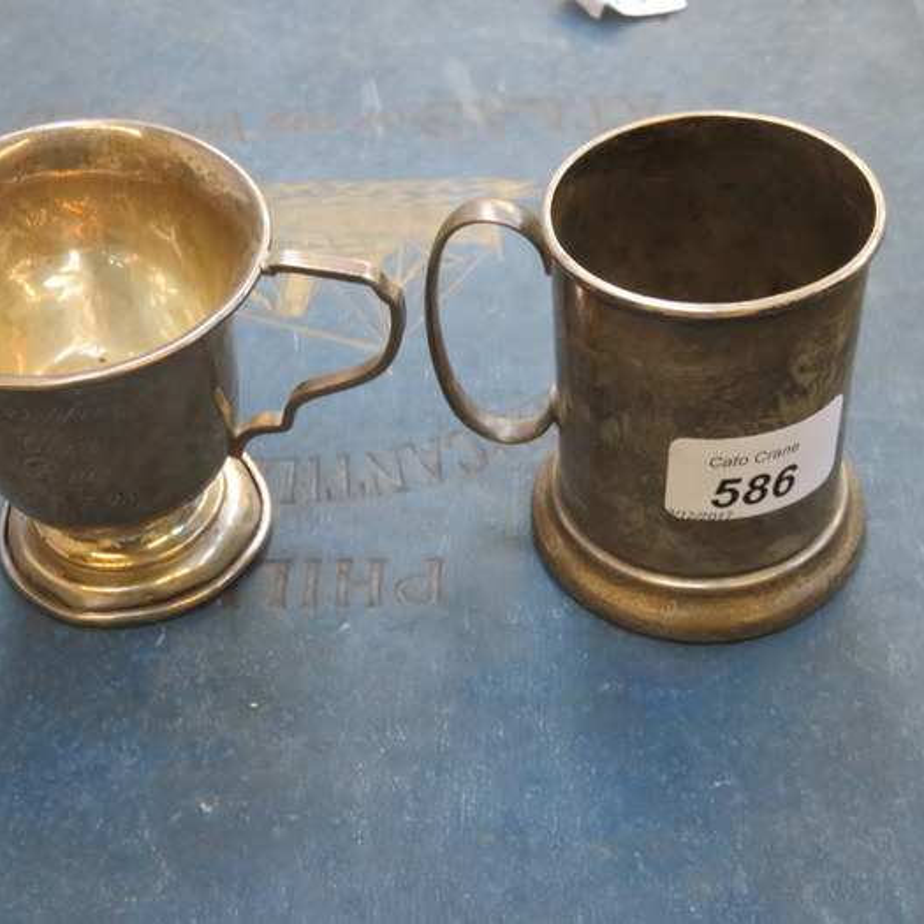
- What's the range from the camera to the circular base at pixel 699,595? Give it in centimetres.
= 45.3
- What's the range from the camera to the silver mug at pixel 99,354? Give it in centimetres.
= 50.6
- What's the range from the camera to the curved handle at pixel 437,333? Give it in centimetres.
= 45.2
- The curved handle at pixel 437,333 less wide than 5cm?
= yep
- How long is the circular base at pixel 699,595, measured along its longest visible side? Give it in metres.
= 0.060
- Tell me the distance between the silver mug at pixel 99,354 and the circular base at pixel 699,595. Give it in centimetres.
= 14.5
